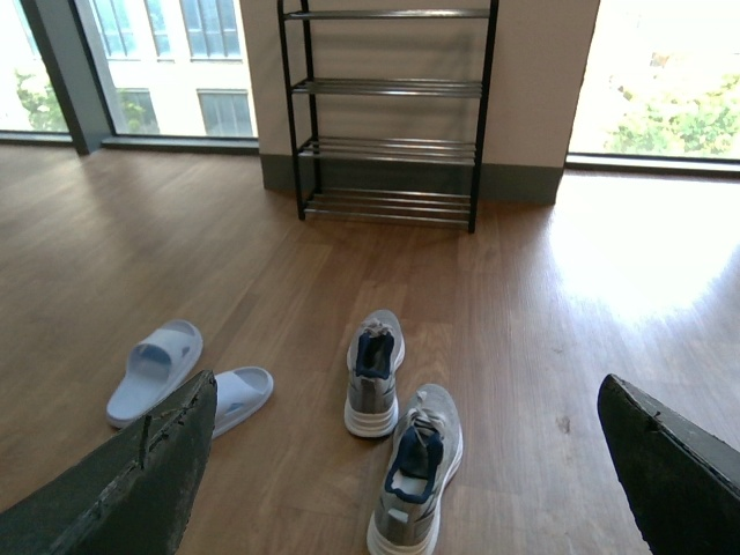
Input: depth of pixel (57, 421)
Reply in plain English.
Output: 0.76 m.
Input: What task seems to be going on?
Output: Probably putting footwear on a rack
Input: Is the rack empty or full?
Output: The visible shelves of the rack are empty.
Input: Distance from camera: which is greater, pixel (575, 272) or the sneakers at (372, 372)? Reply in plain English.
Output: Farther: pixel (575, 272)
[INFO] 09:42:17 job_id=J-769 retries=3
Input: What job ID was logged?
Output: J-769
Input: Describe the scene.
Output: A pair of grey sneakers and a pair of pale slippers lie on a wood-look floor. Behind them, a dark metal rack stands against a wall section between large windows. Two black gripper fingers reach in from the lower left and right edges.
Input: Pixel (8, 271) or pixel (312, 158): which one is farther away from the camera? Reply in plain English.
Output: Pixel (312, 158) is the more distant one.
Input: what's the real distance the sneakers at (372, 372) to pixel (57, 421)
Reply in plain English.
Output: Somewhere around 0.54 m.
